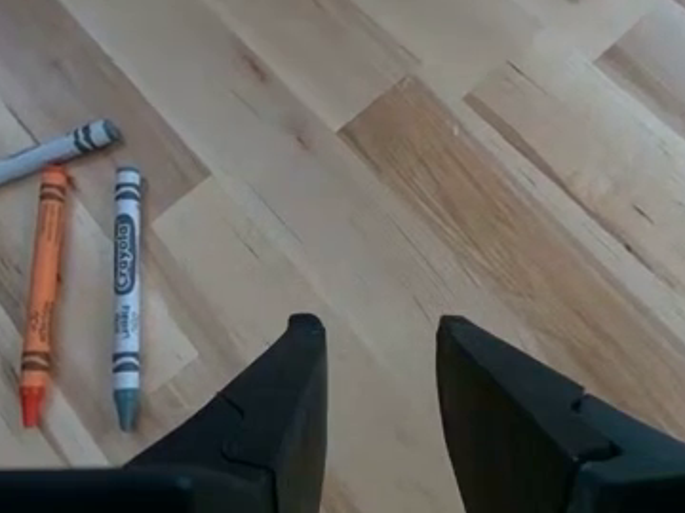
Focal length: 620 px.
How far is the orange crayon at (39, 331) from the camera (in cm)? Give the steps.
Physical span ≈ 9.3 cm
Opposite edges: (31, 427), (54, 165)
Span in pixels = √((54 - 31)² + (427 - 165)²) = 263 px
Distance from the camera = focal length × physical span / span in pixels = 620 × 9.3 / 263 = 21.9 cm
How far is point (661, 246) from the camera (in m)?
0.21
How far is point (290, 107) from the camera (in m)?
0.23
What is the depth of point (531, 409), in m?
0.07
